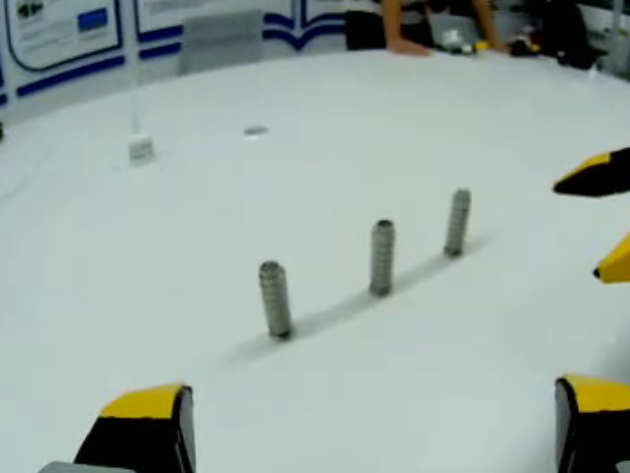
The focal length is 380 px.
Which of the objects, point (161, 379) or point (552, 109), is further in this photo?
point (552, 109)

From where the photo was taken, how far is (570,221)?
324 mm

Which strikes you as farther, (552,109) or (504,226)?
(552,109)

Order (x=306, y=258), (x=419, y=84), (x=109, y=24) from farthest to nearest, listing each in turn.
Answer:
(x=109, y=24) > (x=419, y=84) > (x=306, y=258)

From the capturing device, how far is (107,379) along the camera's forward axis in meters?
0.211

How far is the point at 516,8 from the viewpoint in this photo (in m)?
2.185

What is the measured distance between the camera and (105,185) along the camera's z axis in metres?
0.432

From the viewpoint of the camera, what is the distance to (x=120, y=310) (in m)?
0.262

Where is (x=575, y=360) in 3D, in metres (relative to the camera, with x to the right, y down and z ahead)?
(0.168, 0.086, 0.196)

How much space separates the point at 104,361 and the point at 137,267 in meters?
0.100

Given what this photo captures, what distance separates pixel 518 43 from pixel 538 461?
163.1 cm

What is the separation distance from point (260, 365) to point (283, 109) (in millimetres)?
509

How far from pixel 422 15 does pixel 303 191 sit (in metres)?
1.384

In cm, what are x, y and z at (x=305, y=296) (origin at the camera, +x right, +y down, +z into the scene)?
(-0.7, 4.3, 27.0)

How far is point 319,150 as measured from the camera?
0.478 m

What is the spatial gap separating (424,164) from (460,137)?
0.394 ft

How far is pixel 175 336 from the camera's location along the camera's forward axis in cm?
24.2

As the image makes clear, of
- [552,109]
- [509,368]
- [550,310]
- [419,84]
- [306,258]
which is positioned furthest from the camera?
[419,84]

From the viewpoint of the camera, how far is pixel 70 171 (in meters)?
0.479

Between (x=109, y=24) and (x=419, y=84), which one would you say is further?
(x=109, y=24)

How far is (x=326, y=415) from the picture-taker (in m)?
0.193

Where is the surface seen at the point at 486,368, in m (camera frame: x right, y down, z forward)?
(0.103, 0.084, 0.206)

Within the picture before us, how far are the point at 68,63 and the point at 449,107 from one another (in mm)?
2027
